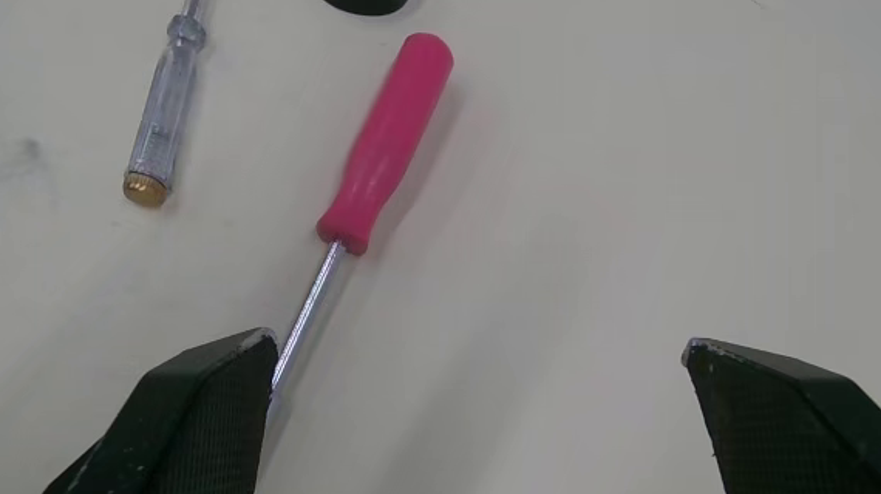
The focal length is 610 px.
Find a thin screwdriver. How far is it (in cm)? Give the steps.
Pixel: (382, 152)
Edges: (327, 212), (370, 233)
Apparent size = sqrt((370 - 327)^2 + (233 - 212)^2) = 48 px
Physical size: about 1.5 cm
Depth = focal length * physical size / apparent size = 610 * 1.5 / 48 = 19.1 cm
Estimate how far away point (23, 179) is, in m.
0.187
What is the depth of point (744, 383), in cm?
8.4
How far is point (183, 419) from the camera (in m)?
0.065
